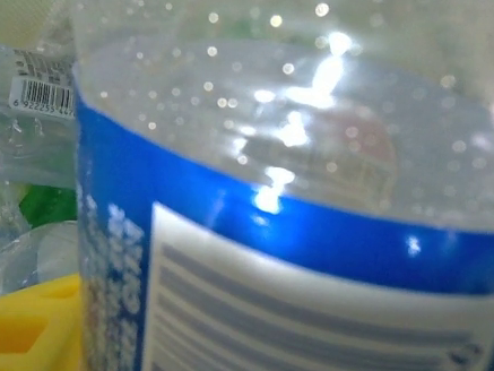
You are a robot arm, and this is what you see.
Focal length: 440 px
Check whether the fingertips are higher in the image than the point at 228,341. Yes.
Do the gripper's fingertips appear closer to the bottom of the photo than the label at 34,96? Yes.
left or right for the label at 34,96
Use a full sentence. The label at 34,96 lies to the gripper's left.
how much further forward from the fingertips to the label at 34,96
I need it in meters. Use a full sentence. Measured along the approach axis, the fingertips are short of the label at 34,96 by 0.079 meters.
